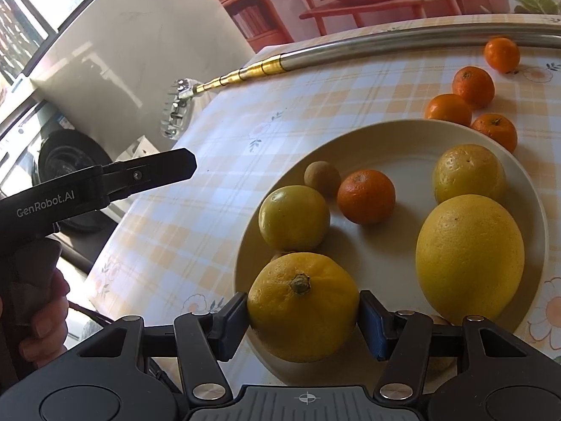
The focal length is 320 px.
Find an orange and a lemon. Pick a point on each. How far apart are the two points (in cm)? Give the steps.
Orange: at (366, 196), depth ≈ 19.2 cm
Lemon: at (470, 244), depth ≈ 11.7 cm
Offset across the image ≈ 3.9 cm
Depth offset = 19.2 - 11.7 = 7.5 cm
Straight-line distance = √(offset across the image² + depth offset²) = √(3.9² + 7.5²) = 8.5 cm
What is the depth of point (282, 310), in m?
0.11
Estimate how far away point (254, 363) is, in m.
0.20
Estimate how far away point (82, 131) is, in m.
1.24
